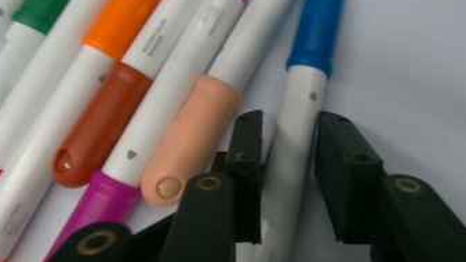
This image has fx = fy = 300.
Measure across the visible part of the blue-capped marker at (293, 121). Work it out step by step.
True span ≈ 1.1 cm
Opposite edges: (278, 118), (314, 126)
Span in the image = √((314 - 278)² + (126 - 118)²) = 37 px
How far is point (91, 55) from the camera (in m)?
0.116
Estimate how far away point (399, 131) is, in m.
0.114
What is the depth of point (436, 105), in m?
0.116
